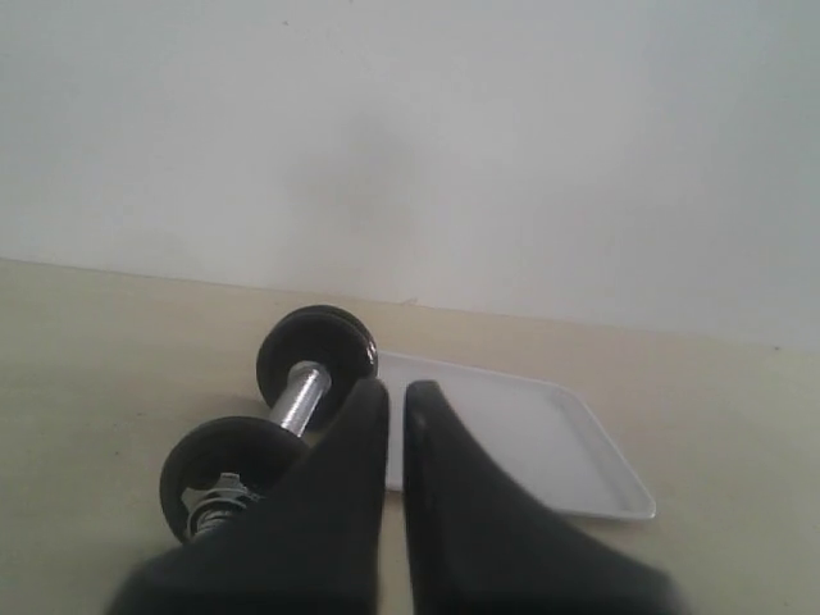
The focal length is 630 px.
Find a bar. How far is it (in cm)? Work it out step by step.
Location: (299, 396)
Edges: (285, 386), (317, 405)
Size in the image = √((317 - 285)² + (405 - 386)²) = 37 px
Actual size ≈ 2.6 cm
Depth = focal length · actual size / size in the image = 630 · 2.6 / 37 = 44.3 cm
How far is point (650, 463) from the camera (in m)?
0.596
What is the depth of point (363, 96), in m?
0.651
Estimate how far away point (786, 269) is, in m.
0.966
